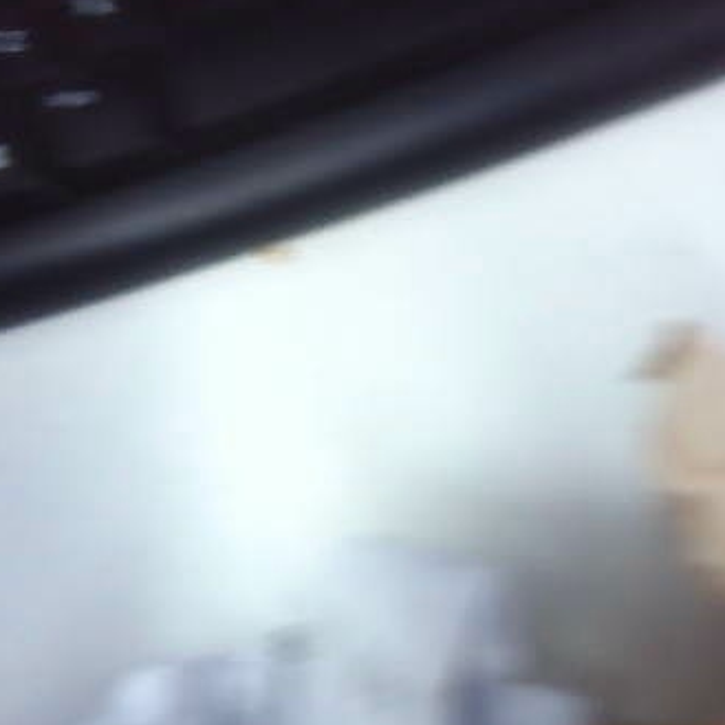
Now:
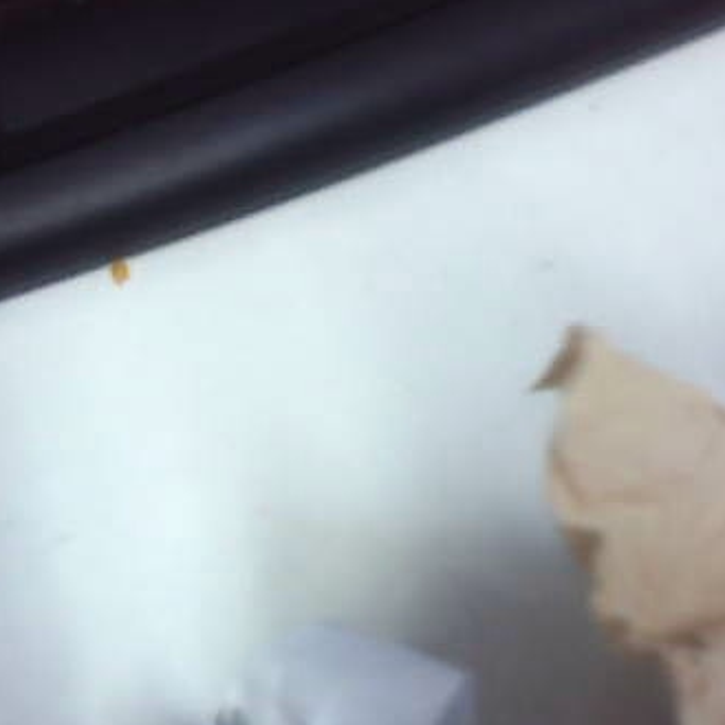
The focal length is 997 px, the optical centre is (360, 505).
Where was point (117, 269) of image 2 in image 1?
[274, 254]
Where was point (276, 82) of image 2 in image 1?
[424, 86]
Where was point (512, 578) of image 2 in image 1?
[625, 530]
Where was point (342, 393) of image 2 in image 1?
[474, 363]
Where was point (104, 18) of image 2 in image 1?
[275, 28]
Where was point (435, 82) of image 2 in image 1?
[567, 86]
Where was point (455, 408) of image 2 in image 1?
[576, 379]
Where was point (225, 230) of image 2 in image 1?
[371, 217]
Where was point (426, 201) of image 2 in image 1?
[554, 193]
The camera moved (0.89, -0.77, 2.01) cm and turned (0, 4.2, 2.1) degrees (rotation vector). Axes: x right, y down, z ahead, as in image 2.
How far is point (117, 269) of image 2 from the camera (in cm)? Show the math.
Match in image 1: (274, 254)
Lens distortion: small
With the camera's turn undone = (274, 254) rotated by (0, -4.2, -2.1) degrees = (191, 256)
Disparity in x = 191 − 117 = 74 px
Pixels from centre = 191 − 360 = -169 px
Depth = (focal length × move right − pixels from centre × move ahead) / disparity = (997 × 0.89 − (-169) × 2.01) / 74 = (887.33 − (-339.69)) / 74 = 1227.02 / 74 = 16.6 cm
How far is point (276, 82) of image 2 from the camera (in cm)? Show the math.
Match in image 1: (424, 86)
Lens distortion: small
With the camera's turn undone = (424, 86) rotated by (0, -4.2, -2.1) degrees = (335, 86)
Disparity in x = 335 − 276 = 59 px
Pixels from centre = 335 − 360 = -25 px
Depth = (focal length × move right − pixels from centre × move ahead) / disparity = (997 × 0.89 − (-25) × 2.01) / 59 = (887.33 − (-50.25)) / 59 = 937.58 / 59 = 15.9 cm
